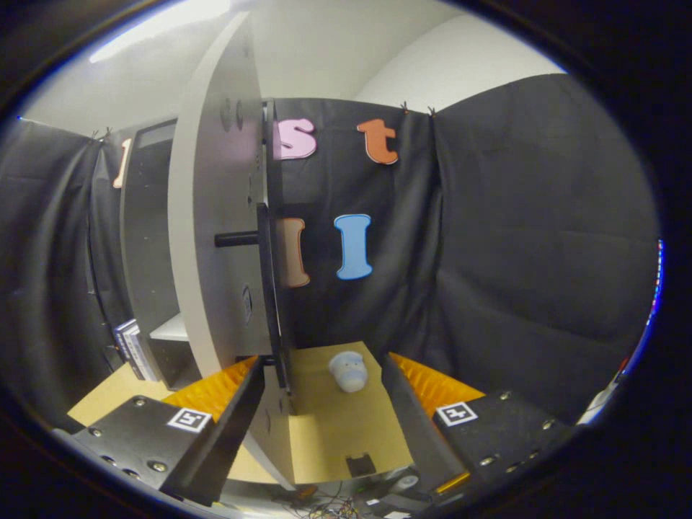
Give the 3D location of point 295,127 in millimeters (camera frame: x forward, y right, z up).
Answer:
(862, -200, 660)

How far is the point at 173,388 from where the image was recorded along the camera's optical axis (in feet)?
1.405

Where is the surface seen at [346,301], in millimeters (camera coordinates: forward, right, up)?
(1056, 4, -219)

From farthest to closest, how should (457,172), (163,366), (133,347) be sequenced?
(457,172)
(133,347)
(163,366)

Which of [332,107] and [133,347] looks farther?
[332,107]

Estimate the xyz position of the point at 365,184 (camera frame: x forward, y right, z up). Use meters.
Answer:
(0.991, 0.092, 0.375)

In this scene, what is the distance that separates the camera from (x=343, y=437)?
17.46 inches

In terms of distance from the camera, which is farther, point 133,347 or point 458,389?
point 133,347

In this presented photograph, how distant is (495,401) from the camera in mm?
70

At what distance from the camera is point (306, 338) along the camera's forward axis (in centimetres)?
104.4

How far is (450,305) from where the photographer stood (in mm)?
1066

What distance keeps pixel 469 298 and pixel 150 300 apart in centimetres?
120.0

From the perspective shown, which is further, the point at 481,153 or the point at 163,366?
the point at 481,153

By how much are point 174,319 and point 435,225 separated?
117.3 cm

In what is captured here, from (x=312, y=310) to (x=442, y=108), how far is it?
141.3 centimetres

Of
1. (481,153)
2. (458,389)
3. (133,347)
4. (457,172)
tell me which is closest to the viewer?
(458,389)

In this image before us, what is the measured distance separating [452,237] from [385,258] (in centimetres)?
35.8

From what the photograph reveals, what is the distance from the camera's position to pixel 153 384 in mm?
540

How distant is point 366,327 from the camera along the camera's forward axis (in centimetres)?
111.1

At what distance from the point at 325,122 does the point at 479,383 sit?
154.1 centimetres

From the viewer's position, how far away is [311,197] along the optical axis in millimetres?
934

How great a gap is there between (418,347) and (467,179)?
104.3 centimetres

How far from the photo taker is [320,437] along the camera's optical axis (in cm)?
44.3
